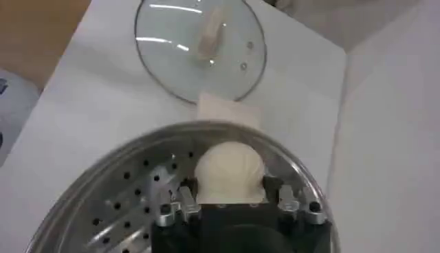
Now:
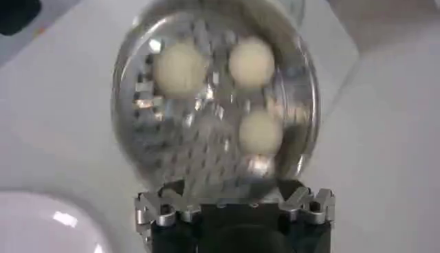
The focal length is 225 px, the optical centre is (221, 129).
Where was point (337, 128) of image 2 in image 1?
[355, 154]
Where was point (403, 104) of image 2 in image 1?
[428, 112]
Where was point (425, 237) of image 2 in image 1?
out of view
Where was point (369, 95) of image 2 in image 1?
[377, 102]
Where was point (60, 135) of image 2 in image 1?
out of view
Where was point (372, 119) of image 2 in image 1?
[393, 137]
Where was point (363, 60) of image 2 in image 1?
[352, 55]
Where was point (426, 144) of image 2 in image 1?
out of view
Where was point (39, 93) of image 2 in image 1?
out of view
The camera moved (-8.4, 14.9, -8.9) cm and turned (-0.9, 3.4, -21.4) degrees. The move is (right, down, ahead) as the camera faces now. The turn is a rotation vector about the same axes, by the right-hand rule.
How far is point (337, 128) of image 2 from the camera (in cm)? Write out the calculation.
In image 1: (355, 154)
Lens distortion: small
Without the rotation = (355, 154) rotated by (0.9, -3.4, 21.4) degrees = (321, 193)
Parallax in y = 193 - 128 = 65 px
Pixels from centre = 193 - 129 = 64 px
Depth = (focal length * move down - pixels from centre * move ahead) / parallax = (225 * 14.9 - 64 * (-8.9)) / 65 = (3352.5 - (-569.6)) / 65 = 3922.1 / 65 = 60.3 cm
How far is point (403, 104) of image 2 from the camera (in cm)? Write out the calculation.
In image 1: (428, 112)
Lens distortion: small
Without the rotation = (428, 112) rotated by (0.9, -3.4, 21.4) degrees = (398, 180)
Parallax in y = 180 - 104 = 76 px
Pixels from centre = 180 - 129 = 51 px
Depth = (focal length * move down - pixels from centre * move ahead) / parallax = (225 * 14.9 - 51 * (-8.9)) / 76 = (3352.5 - (-453.9)) / 76 = 3806.4 / 76 = 50.1 cm
